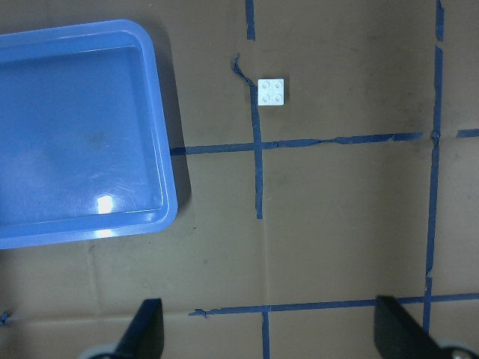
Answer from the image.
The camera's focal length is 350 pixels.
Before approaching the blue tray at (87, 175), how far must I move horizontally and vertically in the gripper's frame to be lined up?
0.222 m left, then 0.028 m up
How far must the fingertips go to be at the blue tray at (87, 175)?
0.388 m
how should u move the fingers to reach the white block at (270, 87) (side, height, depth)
0.024 m right, then 0.140 m up, then 0.288 m forward
